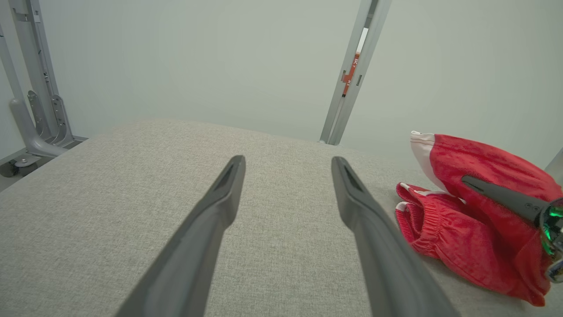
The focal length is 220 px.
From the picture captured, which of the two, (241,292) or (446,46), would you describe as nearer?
(241,292)

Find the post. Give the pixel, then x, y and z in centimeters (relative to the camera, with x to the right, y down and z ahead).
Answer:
(338, 115), at (20.2, -12.8, 78.5)

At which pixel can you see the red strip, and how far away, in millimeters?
(350, 75), 718 millimeters

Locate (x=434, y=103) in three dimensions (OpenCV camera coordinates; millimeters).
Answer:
(537, -164, 751)

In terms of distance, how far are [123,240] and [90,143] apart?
243 mm

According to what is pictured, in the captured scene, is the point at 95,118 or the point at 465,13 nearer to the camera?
the point at 465,13

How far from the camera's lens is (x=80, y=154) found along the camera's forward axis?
317mm

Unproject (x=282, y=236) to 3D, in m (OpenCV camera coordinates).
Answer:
(-0.001, 0.098, 0.244)

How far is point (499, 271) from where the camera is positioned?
0.21 meters

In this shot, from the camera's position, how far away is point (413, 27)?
0.64 m

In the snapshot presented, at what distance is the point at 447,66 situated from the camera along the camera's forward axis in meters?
0.69

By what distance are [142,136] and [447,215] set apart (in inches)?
18.70

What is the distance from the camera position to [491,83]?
714mm

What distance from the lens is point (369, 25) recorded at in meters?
0.65

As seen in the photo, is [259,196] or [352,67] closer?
[259,196]

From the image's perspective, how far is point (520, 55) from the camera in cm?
66.7

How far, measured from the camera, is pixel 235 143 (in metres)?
0.41

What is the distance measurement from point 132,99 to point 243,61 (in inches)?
17.12

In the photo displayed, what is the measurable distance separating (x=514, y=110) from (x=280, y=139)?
0.91 metres
